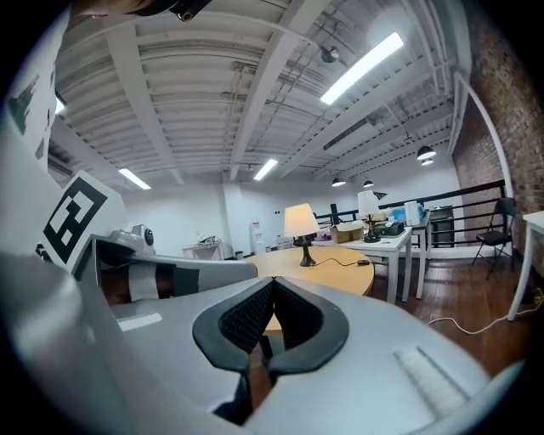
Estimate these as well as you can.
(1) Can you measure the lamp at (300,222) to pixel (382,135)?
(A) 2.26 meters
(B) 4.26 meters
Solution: B
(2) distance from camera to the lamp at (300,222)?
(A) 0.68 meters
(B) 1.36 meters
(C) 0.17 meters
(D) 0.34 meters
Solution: A
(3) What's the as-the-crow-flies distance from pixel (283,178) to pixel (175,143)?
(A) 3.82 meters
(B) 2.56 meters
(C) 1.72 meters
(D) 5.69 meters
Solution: A
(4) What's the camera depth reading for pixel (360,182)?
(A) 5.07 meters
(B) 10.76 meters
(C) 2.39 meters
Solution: A
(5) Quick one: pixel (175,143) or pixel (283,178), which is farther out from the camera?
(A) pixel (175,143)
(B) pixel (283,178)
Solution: B
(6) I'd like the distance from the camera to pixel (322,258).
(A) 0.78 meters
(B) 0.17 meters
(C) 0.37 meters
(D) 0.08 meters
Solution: A
